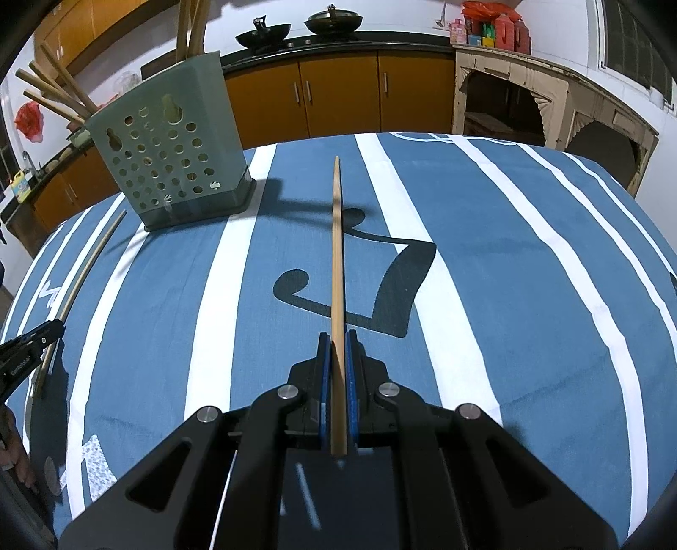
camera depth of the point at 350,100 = 110.6cm
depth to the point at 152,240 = 21.2cm
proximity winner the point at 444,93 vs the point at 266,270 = The point at 266,270
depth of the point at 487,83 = 93.6cm
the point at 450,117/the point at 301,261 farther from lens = The point at 450,117
